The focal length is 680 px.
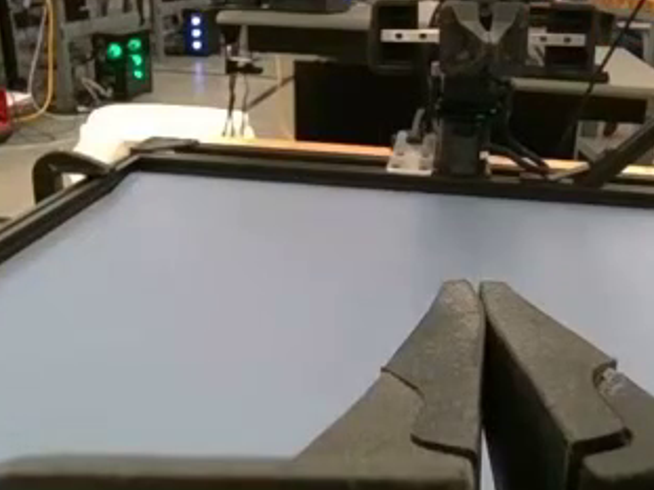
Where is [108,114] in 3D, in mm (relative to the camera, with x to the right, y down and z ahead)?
(-659, -402, 2160)

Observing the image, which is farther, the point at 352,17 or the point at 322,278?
the point at 352,17

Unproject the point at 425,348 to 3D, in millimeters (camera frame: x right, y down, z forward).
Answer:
(12, 12, 81)

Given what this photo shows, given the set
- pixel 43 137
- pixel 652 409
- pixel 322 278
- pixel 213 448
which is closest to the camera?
pixel 652 409

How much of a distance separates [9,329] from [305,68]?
86.4 centimetres

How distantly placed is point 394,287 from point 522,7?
256 millimetres

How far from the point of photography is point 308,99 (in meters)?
1.280

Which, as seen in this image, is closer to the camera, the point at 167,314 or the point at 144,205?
the point at 167,314

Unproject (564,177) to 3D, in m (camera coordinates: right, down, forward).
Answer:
(0.269, -0.076, 0.742)

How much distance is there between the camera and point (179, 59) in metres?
6.353

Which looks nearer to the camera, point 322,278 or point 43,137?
point 322,278

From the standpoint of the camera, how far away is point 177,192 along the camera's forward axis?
0.749m

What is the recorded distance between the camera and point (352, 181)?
2.540 feet

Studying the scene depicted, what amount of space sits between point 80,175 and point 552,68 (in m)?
0.494

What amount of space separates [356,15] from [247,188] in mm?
576

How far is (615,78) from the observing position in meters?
1.137

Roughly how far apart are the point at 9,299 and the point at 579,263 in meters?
0.454

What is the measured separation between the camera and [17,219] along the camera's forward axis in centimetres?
63.7

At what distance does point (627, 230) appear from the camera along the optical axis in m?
0.652

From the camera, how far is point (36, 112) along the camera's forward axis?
192.27 inches

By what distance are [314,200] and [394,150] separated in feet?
0.492

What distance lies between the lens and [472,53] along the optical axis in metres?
0.534

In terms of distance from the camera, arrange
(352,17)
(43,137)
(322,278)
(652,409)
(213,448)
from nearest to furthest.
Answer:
(652,409)
(213,448)
(322,278)
(352,17)
(43,137)
